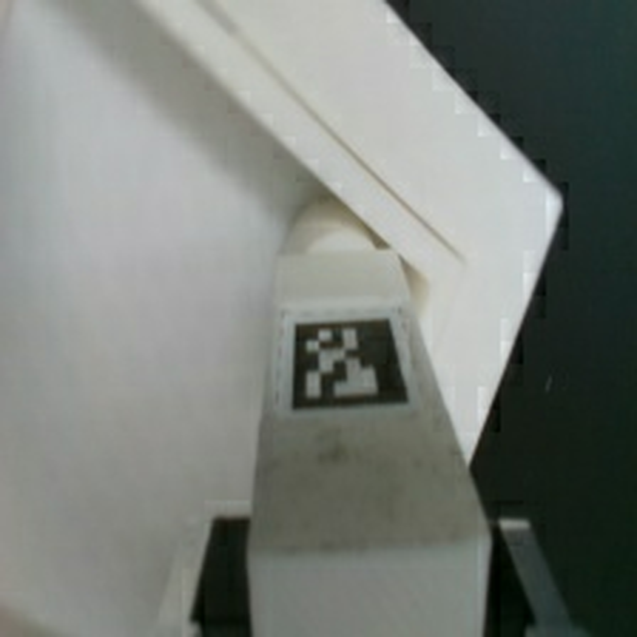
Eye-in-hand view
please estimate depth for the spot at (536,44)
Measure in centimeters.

14.4 centimeters

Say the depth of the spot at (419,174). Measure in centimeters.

11.8 centimeters

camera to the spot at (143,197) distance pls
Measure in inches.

5.4 inches

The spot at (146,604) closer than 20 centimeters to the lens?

Yes

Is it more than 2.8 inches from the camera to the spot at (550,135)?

Yes

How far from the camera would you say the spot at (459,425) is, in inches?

5.2 inches

